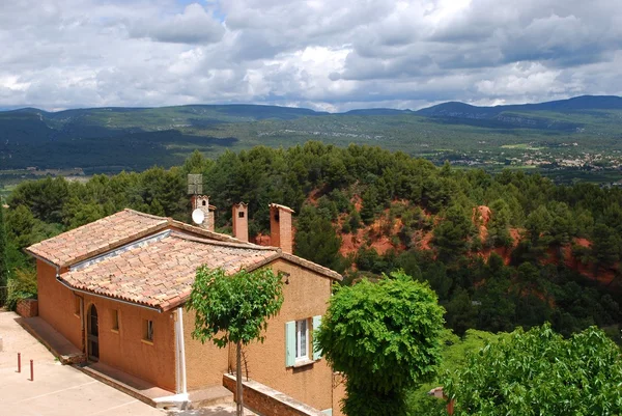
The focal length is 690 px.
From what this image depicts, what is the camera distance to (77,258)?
59.1 ft

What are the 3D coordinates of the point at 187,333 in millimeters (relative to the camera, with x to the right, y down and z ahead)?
(-2610, 2643, 14438)

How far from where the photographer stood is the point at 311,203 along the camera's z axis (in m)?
58.0

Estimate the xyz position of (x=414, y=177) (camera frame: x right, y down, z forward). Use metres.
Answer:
(8.79, -2.56, 58.41)

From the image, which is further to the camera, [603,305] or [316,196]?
[316,196]

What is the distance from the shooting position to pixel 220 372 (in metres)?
15.1

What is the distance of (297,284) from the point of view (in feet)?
53.9

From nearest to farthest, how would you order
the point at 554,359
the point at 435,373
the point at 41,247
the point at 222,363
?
the point at 554,359, the point at 435,373, the point at 222,363, the point at 41,247

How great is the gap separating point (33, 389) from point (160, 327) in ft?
11.4

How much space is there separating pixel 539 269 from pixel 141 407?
4354 centimetres

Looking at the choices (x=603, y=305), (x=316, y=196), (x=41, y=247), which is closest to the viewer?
(x=41, y=247)

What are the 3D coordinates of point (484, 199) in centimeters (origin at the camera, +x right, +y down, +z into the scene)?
(1554, -74, 6131)

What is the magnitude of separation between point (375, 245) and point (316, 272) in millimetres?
39490

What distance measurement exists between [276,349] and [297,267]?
1.98 m

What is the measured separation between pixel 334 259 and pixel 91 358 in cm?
2880

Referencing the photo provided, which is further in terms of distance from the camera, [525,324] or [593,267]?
[593,267]

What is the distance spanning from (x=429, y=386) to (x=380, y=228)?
126 feet

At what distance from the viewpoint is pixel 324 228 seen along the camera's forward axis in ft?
165

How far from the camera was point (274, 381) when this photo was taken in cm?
1605

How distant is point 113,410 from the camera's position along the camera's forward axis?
1405 cm

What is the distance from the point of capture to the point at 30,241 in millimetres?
43656

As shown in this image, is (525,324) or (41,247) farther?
(525,324)

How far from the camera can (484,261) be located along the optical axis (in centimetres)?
5266
